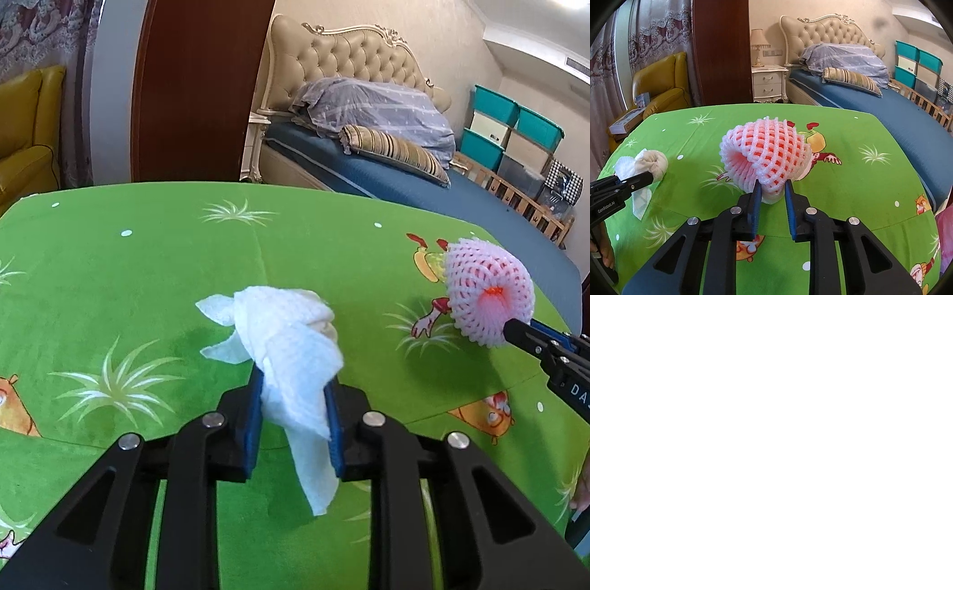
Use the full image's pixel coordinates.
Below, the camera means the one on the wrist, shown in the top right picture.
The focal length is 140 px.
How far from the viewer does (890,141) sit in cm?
23.0

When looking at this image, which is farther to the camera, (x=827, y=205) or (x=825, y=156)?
(x=825, y=156)

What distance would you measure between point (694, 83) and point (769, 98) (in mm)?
947

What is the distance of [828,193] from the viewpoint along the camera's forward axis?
0.507 feet

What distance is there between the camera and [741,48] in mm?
519

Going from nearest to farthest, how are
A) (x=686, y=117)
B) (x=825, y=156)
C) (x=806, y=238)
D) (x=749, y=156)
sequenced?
(x=806, y=238), (x=749, y=156), (x=825, y=156), (x=686, y=117)

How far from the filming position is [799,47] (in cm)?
140.1

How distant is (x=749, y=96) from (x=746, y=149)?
2.089 feet

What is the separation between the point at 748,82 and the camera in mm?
636

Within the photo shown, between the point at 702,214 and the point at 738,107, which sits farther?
the point at 738,107

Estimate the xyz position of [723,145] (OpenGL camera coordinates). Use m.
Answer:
(-0.049, 0.005, -0.136)

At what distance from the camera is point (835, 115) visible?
1.000 feet

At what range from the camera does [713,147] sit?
0.728 feet

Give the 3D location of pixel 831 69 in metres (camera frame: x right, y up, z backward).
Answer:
(0.520, 0.720, -1.018)

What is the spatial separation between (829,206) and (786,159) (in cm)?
7.8

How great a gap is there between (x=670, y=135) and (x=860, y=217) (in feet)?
1.257

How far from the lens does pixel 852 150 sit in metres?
0.210
